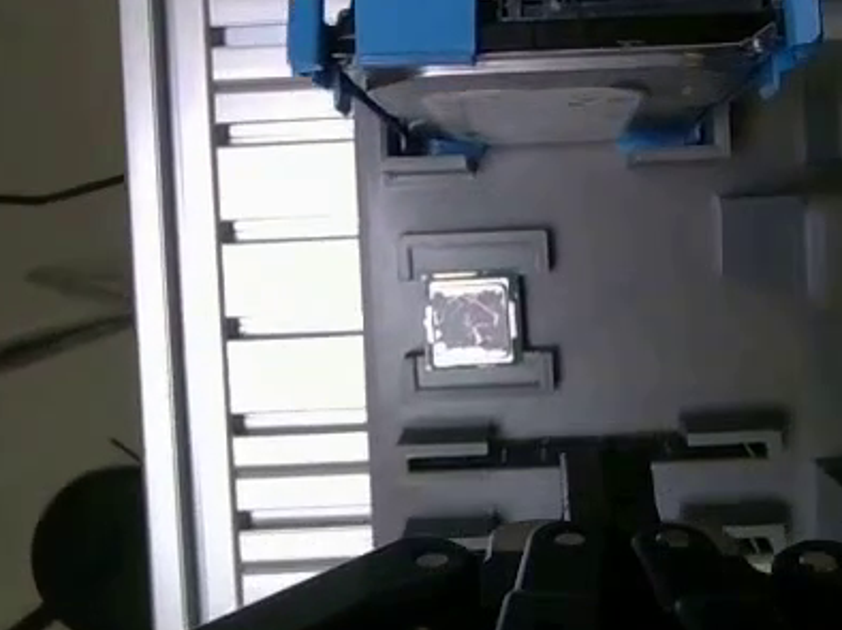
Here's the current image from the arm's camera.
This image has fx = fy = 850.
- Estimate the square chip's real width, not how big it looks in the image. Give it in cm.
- 3.6 cm
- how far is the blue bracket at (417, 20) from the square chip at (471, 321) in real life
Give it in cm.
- 16.4 cm
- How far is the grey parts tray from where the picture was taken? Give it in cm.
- 33.5 cm
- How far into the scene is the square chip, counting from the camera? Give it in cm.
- 32.4 cm
